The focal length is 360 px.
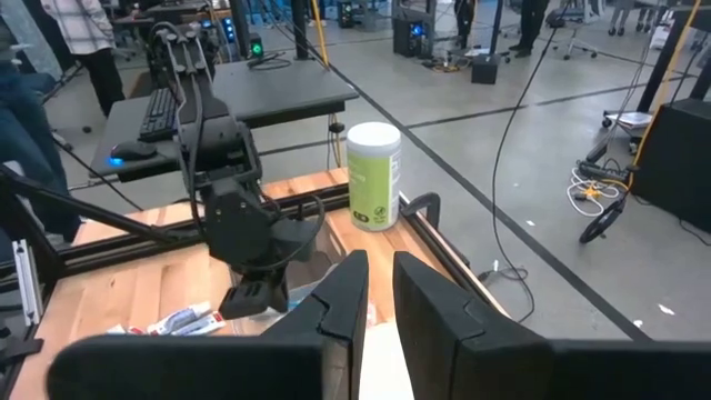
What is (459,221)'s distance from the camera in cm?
185.3

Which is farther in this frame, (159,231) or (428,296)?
(159,231)

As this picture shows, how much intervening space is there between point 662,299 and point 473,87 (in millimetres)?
2289

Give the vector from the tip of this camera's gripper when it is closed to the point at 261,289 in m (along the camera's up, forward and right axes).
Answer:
(-0.082, 0.293, -0.114)

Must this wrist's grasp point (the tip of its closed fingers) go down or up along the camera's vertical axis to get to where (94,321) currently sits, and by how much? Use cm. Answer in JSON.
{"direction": "down", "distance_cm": 17.0}

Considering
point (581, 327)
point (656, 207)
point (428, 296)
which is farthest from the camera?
point (656, 207)

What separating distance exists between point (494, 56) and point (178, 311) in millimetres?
3347

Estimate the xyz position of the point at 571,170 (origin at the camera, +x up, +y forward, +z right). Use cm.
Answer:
(18.2, 217.7, 133.4)

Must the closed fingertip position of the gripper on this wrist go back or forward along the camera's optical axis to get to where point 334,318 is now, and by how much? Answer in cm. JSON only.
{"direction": "back", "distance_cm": 4.6}

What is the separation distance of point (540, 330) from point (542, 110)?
2.108 metres

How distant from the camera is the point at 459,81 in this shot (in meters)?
3.377

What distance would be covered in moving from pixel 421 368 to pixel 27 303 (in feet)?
2.355

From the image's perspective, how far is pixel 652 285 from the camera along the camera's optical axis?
149.5cm

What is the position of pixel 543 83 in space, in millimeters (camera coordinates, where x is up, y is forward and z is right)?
(1061, 3244, 1735)

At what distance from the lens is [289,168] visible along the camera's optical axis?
2.255m

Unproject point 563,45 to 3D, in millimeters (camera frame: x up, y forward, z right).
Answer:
(1748, 3994, 2368)

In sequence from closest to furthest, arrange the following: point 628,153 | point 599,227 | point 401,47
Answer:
point 599,227, point 628,153, point 401,47

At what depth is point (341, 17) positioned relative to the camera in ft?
15.122

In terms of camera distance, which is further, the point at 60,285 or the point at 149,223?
the point at 149,223

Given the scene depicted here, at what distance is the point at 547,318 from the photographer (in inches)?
54.96

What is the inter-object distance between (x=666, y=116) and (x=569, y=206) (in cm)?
58.4

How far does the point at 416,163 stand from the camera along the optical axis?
2331 mm

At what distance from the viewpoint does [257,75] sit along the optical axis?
1.121m

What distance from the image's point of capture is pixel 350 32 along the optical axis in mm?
5122

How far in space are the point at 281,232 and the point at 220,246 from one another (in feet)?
0.272

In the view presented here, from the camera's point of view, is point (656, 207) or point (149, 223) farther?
point (656, 207)

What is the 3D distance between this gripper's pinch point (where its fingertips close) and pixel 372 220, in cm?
58.3
